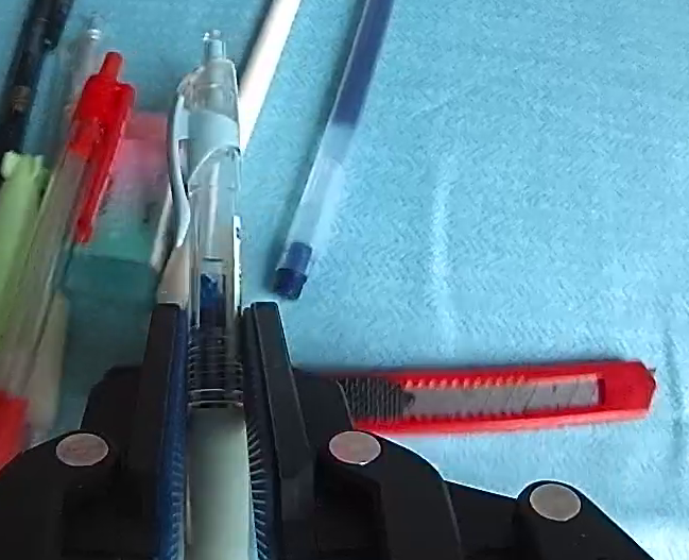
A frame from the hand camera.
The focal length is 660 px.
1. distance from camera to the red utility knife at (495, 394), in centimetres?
13.6 cm
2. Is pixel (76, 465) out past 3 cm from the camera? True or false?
true
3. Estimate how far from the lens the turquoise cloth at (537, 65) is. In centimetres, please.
17.0 cm
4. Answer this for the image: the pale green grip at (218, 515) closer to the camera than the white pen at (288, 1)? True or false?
true
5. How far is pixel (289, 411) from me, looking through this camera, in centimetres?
9.1 cm
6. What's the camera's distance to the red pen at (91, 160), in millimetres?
141 mm
